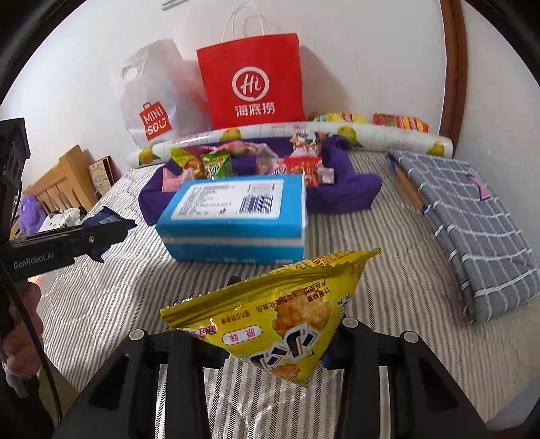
(1) Which is the more faraway one, the surface at column 314, row 230 or the surface at column 249, row 382?
Solution: surface at column 314, row 230
(2) What's the depth of the surface at column 300, row 53 in this frame in centimeters? Round it. Just the number.
Solution: 39
(3) Is the surface at column 429, row 147 out past 70 cm from the camera? Write 1 for yes and 0 for no.
Solution: 0
